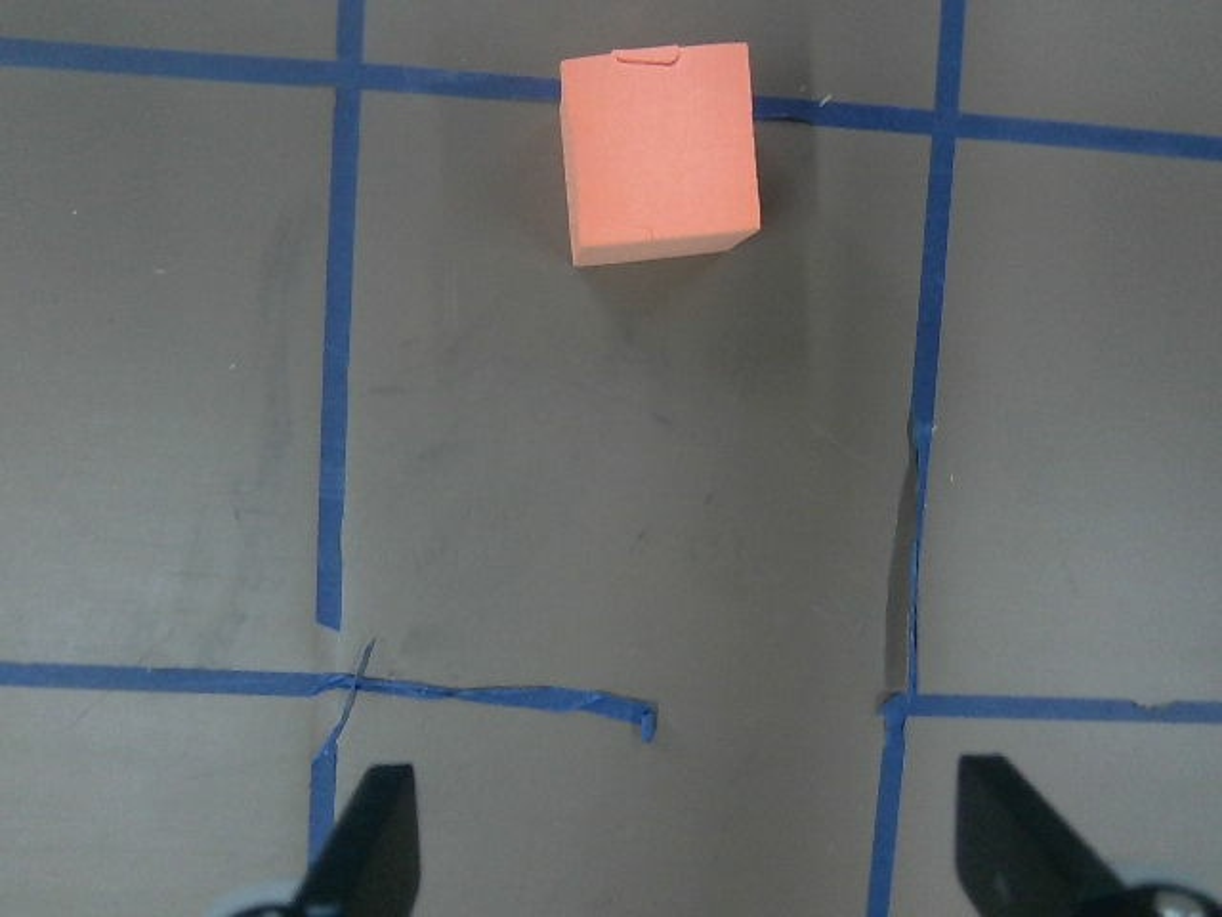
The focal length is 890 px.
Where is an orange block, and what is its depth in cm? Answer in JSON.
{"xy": [655, 119], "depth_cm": 29.4}
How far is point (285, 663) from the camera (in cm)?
35.9
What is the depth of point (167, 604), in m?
0.353
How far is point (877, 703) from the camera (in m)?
0.380
